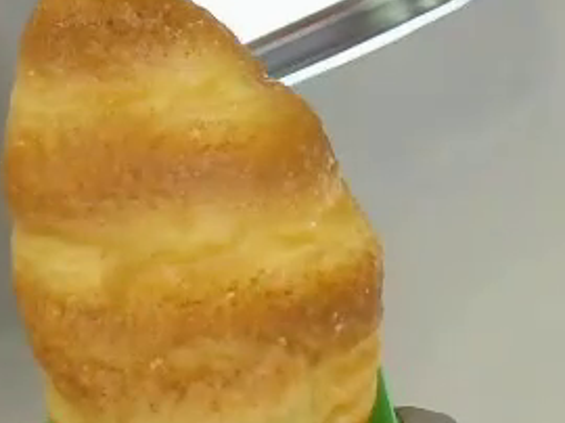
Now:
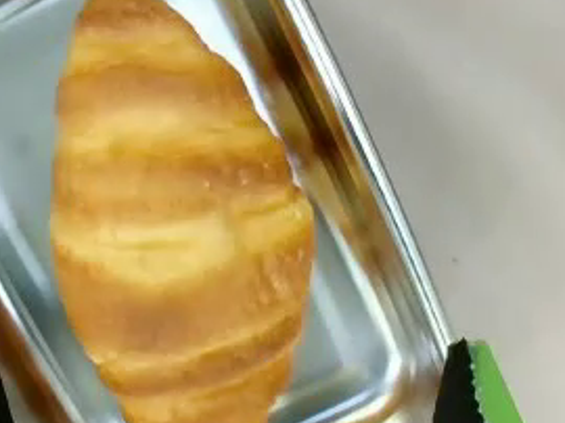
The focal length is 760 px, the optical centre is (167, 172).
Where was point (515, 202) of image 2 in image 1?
out of view
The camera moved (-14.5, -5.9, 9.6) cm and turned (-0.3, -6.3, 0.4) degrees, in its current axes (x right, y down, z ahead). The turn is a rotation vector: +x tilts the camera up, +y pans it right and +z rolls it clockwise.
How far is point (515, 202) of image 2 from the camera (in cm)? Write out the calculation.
In image 1: out of view, so can't triangulate
Depth by eye ~ 21.7 cm
